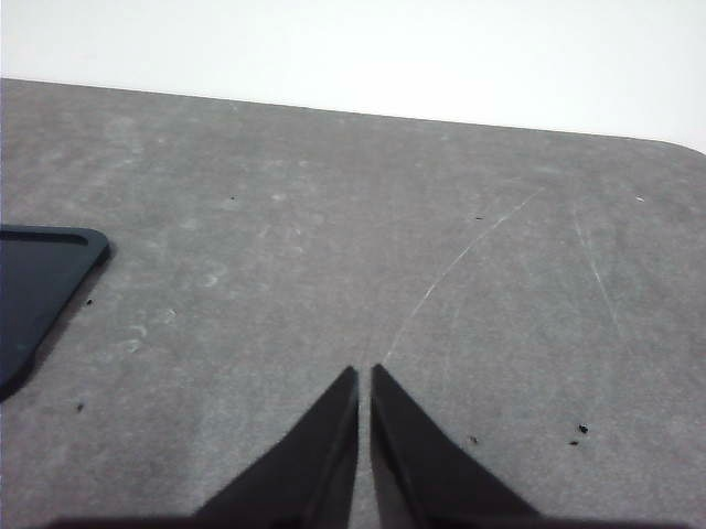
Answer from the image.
Pixel (634, 121) is at a depth of 69.6 cm.
Given pixel (179, 17) and pixel (98, 462), the farther one from the lens is pixel (179, 17).
Looking through the camera, pixel (666, 97) is about 67.7 cm away.
In the comparison between pixel (32, 237) and pixel (143, 21), the closer to the camera is pixel (32, 237).
The z-distance from the camera to pixel (145, 259) is 35.1 cm.
Going straight from pixel (666, 97) to pixel (143, 21) covers 69.1 cm.
